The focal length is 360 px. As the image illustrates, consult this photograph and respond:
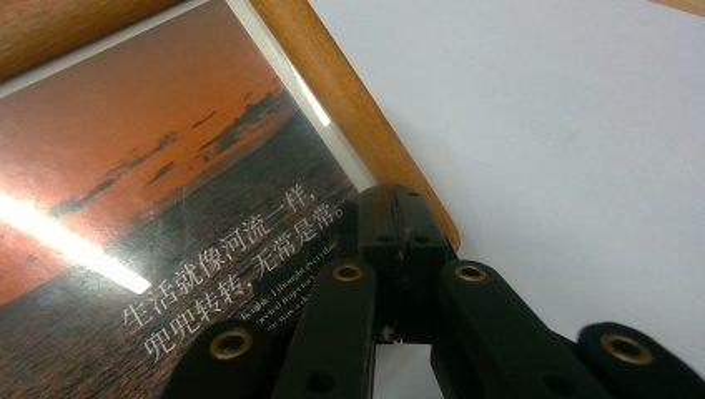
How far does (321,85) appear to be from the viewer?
96 mm

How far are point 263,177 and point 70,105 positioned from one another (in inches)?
1.78

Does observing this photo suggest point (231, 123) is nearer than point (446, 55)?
Yes

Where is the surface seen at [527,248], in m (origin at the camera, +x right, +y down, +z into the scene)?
(0.065, 0.018, 0.134)

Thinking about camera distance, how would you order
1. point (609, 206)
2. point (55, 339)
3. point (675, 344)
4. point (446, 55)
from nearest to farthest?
point (55, 339) < point (675, 344) < point (609, 206) < point (446, 55)

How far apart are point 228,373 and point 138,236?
0.048 meters

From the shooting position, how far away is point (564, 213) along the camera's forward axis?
0.141 metres

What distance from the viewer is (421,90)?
18.2cm

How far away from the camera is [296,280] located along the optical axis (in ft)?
0.298

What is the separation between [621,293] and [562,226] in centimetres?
2.9

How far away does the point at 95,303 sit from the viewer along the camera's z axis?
7.9 centimetres

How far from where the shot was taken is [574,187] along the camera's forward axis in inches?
5.78

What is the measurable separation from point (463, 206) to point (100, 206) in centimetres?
11.9

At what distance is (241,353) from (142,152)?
0.186 feet

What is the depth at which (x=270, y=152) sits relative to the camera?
9.2cm

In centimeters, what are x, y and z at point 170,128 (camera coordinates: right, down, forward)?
(-4.4, -1.7, 8.7)

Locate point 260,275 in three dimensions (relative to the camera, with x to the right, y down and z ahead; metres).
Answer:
(-0.022, 0.019, 0.088)

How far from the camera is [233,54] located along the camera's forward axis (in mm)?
93

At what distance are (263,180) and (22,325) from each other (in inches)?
2.34

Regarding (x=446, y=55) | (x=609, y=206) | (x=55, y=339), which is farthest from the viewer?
(x=446, y=55)

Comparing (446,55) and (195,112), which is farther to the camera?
(446,55)

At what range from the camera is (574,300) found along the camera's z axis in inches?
4.83
